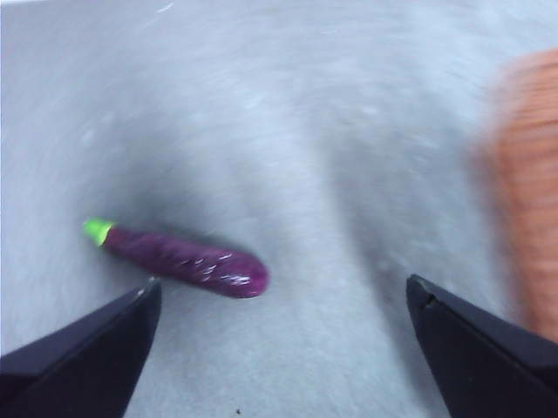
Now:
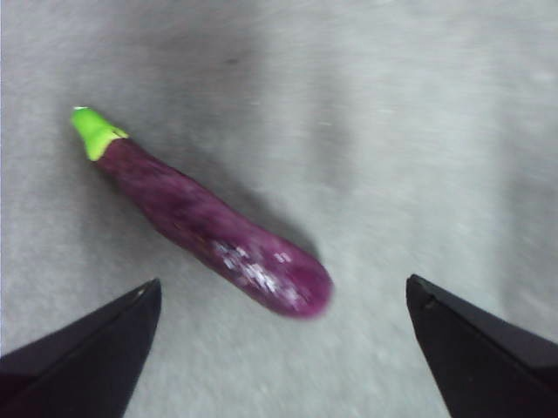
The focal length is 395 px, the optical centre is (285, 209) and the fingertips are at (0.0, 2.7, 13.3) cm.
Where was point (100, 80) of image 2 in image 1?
[95, 205]
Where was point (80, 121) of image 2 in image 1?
[88, 228]
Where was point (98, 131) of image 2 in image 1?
[99, 228]
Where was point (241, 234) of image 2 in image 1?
[197, 252]
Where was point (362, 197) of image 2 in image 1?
[275, 217]
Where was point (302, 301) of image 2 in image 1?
[247, 280]
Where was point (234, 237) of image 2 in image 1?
[193, 255]
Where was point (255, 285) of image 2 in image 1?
[212, 278]
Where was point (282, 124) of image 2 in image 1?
[209, 193]
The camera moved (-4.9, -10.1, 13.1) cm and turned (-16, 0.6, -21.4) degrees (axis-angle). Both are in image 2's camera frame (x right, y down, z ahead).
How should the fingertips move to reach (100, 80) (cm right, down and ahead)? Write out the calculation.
Same point in image 1: (95, 205)
Lens distortion: small
With the camera's turn undone = (95, 205) rotated by (16, -0.6, 21.4) degrees = (114, 17)
Disparity in y = 17 - 80 = -63 px
Pixels from centre = 17 - 209 = -192 px
Depth = (focal length · move down - pixels from centre · move ahead) / disparity = (395 · (-10.1) - (-192) · 13.1) / (-63) = (-3989.5 - (-2515.2)) / (-63) = -1474.3 / (-63) = 23.4 cm
Right of the camera = (x - centre x) · depth / focal length = (100 - 285) · 23.4 / 395 = -11.0 cm
Down from the camera = (y - centre y) · depth / focal length = (80 - 209) · 23.4 / 395 = -7.6 cm
Offset = (right, down, depth) - fingertips = (-11.0, -7.6, 23.4) - (0.0, 2.7, 13.3) = (-11.0, -10.3, 10.1) cm
Between the fingers? no
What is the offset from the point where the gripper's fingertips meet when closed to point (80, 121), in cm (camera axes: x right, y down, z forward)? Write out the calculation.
Same point in image 1: (88, 228)
Lens distortion: small
With the camera's turn undone = (88, 228) rotated by (16, -0.6, 21.4) degrees = (101, 39)
Disparity in y = 39 - 121 = -82 px
Pixels from centre = 39 - 209 = -170 px
Depth = (focal length · move down - pixels from centre · move ahead) / disparity = (395 · (-10.1) - (-170) · 13.1) / (-82) = (-3989.5 - (-2227)) / (-82) = -1762.5 / (-82) = 21.5 cm
Right of the camera = (x - centre x) · depth / focal length = (80 - 285) · 21.5 / 395 = -11.2 cm
Down from the camera = (y - centre y) · depth / focal length = (121 - 209) · 21.5 / 395 = -4.8 cm
Offset = (right, down, depth) - fingertips = (-11.2, -4.8, 21.5) - (0.0, 2.7, 13.3) = (-11.2, -7.5, 8.2) cm
Between the fingers? no
